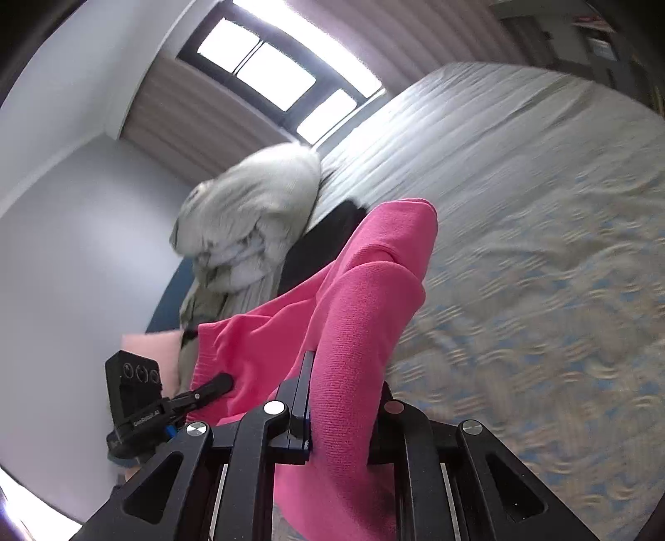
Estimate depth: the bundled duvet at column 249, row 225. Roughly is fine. About 751 mm
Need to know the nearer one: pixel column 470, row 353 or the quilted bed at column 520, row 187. Pixel column 470, row 353
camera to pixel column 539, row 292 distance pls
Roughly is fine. About 184 mm
